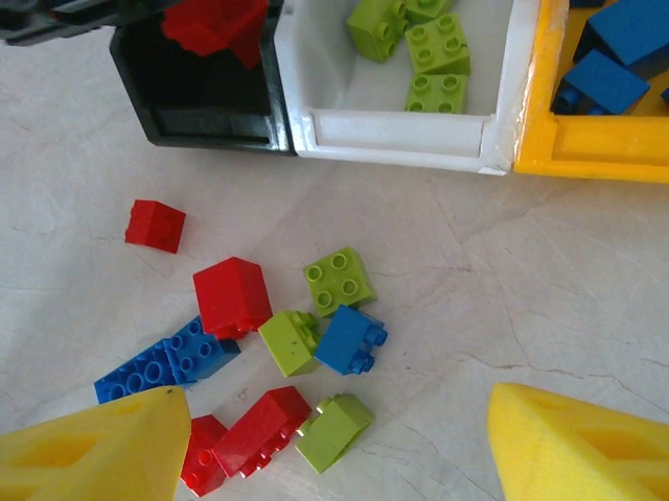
(1) What translation, sideways and vertical only, points the jaws at the white bin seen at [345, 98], in cm?
Solution: right 0.8 cm, up 4.4 cm
(2) how much to nudge the hand left or right for the red lego seen at [263, 430]
Measure in cm.
Solution: left 3.7 cm
(3) In the gripper's camera frame: up or down to point at the red lego seen at [263, 430]?
Solution: down
